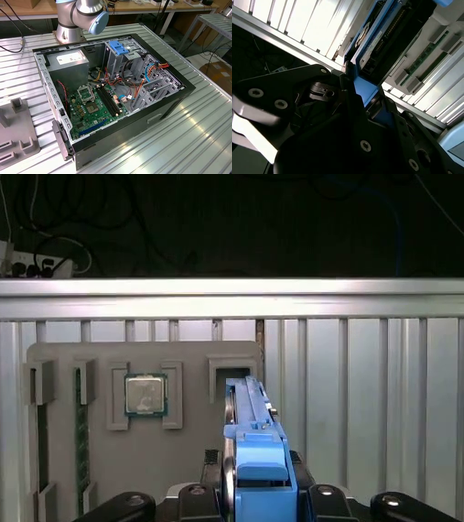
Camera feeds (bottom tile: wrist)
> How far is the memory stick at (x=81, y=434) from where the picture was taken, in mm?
304 mm.
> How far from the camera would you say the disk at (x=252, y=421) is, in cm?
Depth: 15.3 cm.
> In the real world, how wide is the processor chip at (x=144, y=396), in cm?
Around 3.5 cm, I'd say.
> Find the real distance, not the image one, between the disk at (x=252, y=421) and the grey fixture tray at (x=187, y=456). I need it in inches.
Best guess: 7.7 in.
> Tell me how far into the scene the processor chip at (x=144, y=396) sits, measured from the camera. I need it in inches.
Around 12.2 in.
